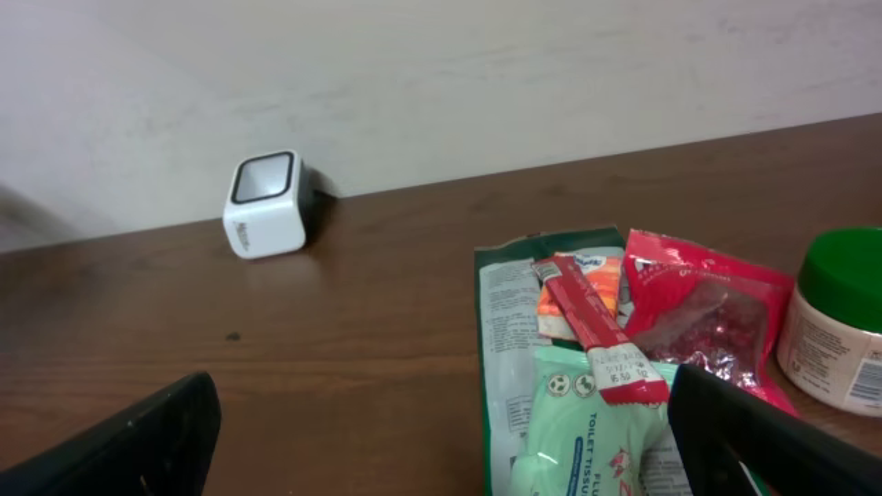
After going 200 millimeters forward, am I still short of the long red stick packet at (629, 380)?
No.
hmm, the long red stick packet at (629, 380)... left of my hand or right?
Right.
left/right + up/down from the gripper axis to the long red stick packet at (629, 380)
Right: 92 millimeters, then down: 77 millimeters.
